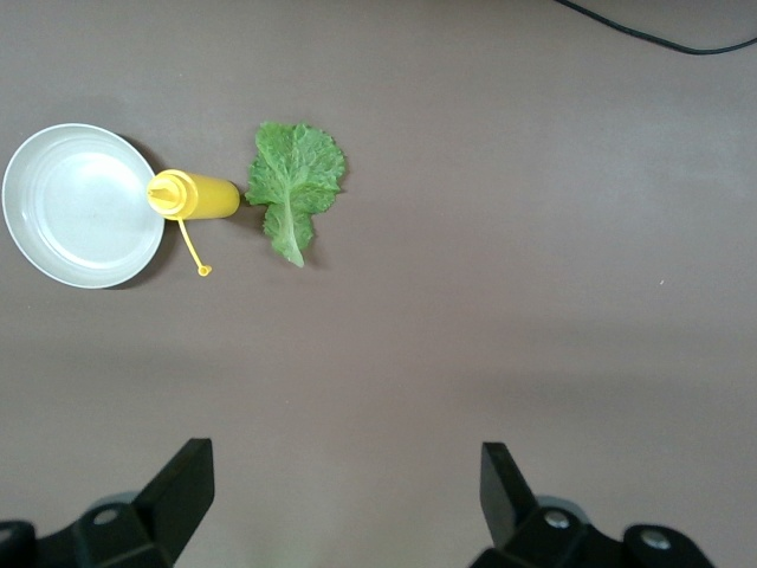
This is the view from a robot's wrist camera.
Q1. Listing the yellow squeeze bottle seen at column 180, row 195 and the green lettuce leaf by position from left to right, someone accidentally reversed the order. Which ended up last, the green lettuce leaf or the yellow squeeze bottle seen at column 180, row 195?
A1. the yellow squeeze bottle

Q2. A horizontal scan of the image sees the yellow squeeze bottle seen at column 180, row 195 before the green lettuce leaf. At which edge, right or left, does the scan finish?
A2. right

